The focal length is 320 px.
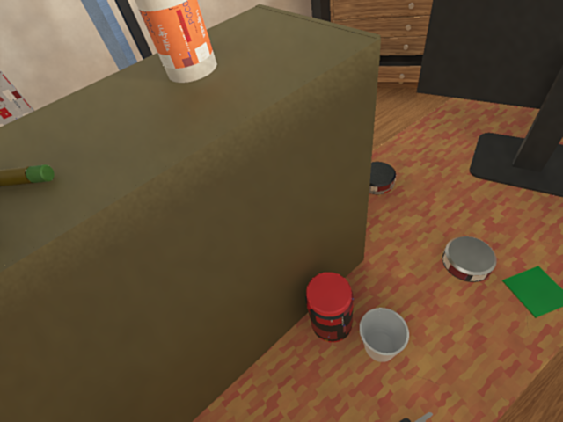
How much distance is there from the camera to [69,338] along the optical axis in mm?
270

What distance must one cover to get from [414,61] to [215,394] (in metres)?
2.235

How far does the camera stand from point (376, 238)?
0.689 metres

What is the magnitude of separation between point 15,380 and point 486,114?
1076 millimetres

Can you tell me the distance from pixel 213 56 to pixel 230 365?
0.438 meters

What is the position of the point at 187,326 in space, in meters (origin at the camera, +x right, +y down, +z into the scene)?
(-0.109, 0.134, 0.374)

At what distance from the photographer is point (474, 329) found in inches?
21.51

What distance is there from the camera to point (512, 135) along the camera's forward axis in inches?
32.32

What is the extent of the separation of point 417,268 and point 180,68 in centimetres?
54.4

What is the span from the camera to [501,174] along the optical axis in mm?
735

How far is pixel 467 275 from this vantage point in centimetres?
58.1

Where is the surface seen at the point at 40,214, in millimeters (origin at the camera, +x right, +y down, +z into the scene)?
(-176, 3, 235)

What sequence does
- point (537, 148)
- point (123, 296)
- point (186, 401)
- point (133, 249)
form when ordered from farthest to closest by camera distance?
point (537, 148) → point (186, 401) → point (123, 296) → point (133, 249)

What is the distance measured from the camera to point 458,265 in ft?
1.920

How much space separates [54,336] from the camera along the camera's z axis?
0.258m

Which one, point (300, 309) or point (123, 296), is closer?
point (123, 296)

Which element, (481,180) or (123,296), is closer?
(123,296)

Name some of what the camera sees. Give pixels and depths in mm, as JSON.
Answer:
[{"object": "can", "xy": [469, 258], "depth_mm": 591}, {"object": "tile", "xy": [536, 291], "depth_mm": 566}, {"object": "jar", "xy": [330, 306], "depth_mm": 477}]
